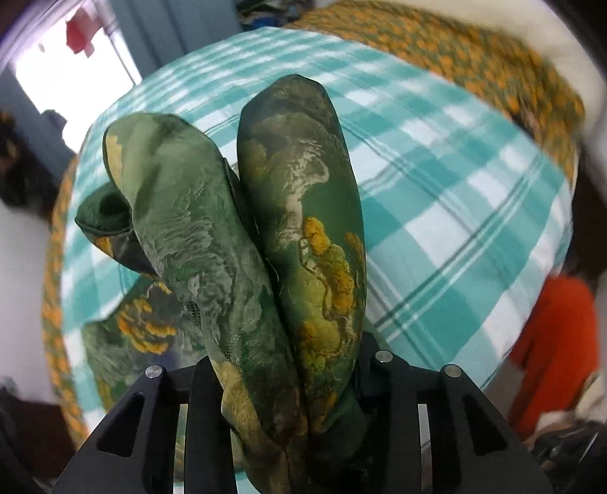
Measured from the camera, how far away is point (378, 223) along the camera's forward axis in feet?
1.033

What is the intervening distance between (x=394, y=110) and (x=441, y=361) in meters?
0.499

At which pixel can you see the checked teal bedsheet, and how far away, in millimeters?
(455, 198), 312 millimeters

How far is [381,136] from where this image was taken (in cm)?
39.2

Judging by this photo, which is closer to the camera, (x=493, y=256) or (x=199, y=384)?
(x=199, y=384)

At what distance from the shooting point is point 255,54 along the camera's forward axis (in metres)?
0.702

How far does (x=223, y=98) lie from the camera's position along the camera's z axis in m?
0.519

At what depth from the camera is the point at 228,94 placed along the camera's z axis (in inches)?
20.91

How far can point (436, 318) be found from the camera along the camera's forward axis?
252mm

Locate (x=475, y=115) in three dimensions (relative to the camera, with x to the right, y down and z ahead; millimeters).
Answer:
(455, -359, 405)

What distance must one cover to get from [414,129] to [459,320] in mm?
376

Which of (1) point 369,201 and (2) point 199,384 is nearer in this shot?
(2) point 199,384

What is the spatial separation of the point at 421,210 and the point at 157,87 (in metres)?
1.144

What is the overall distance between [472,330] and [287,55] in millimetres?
985

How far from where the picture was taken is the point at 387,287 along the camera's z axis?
0.277m

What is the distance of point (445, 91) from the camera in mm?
461

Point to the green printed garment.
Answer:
[296,236]

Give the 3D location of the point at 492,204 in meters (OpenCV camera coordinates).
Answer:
(0.330, -0.082, 0.297)

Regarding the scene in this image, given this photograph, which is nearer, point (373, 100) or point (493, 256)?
point (493, 256)
